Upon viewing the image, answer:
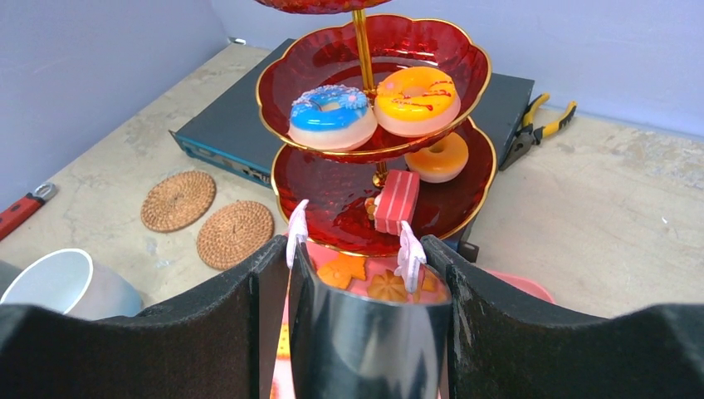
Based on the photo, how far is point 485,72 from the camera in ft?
0.911

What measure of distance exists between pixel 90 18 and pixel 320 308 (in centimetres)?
76.1

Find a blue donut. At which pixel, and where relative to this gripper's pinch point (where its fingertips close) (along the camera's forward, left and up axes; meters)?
(330, 116), offset (0.118, 0.020, 0.081)

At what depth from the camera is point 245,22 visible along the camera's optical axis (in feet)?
2.546

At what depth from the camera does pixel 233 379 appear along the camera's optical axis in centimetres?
8.2

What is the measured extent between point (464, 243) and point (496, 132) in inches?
6.35

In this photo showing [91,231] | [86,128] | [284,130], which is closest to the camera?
[284,130]

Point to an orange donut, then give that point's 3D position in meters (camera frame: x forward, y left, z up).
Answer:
(415, 96), at (0.276, -0.043, 0.084)

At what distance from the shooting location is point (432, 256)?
127mm

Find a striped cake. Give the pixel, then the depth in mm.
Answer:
(396, 199), 361 mm

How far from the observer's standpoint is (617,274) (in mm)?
355

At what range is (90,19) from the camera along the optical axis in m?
0.604

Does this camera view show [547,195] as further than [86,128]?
No

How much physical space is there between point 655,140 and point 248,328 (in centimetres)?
55.2

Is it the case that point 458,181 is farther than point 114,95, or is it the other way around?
point 114,95

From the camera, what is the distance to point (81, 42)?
604 millimetres

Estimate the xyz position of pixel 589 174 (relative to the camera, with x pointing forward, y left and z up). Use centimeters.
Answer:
(43.3, -28.0, 3.7)

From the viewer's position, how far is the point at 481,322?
7.8 cm

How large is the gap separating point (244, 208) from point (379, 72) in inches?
10.35

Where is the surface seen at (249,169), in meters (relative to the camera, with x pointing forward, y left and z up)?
(0.481, 0.146, 0.049)
